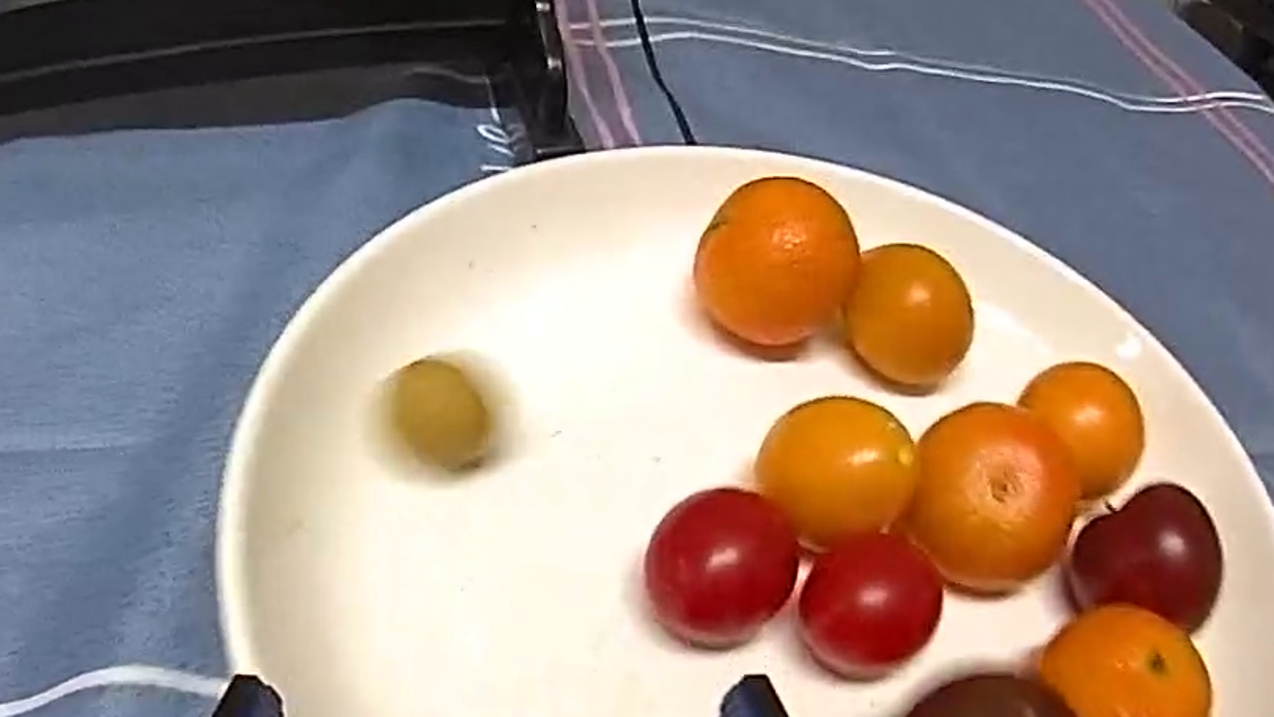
Direction check: does moving the red tomato at pixel [725, 555] to the white plate at pixel [445, 634] mean going left or right in the image?

left

Given a maximum jaw aperture of 3 inches, is the red tomato at pixel [725, 555] too wide to be grasped between the jaws?

no

